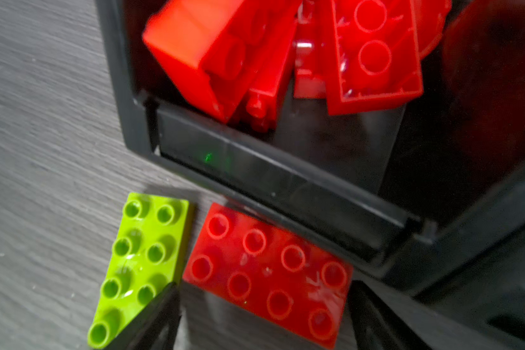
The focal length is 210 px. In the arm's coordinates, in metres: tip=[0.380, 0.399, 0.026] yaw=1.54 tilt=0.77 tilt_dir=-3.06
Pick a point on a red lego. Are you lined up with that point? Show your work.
Red lego: pixel (250, 262)
Where the gripper would land, going straight down: (265, 291)
Gap right in the picture ≈ -0.004 m
Gap up in the picture ≈ 0.013 m
Picture right, in the arm's axes = (cos(yaw), sin(yaw)) = (cos(1.54), sin(1.54)) = (0.031, 1.000)
Picture up, in the arm's axes = (-sin(yaw), cos(yaw)) = (-1.000, 0.031)
Move = gap right · picture right + gap up · picture up = -0.004 · (0.031, 1.000) + 0.013 · (-1.000, 0.031) = (-0.013, -0.004) m
Goal = tip + move = (0.380, 0.399) + (-0.013, -0.004) = (0.367, 0.395) m
Distance to move = √((-0.013)² + (-0.004)²) = 0.014 m
Lined up (within 0.02 m)? 0.014 < 0.02, so yes
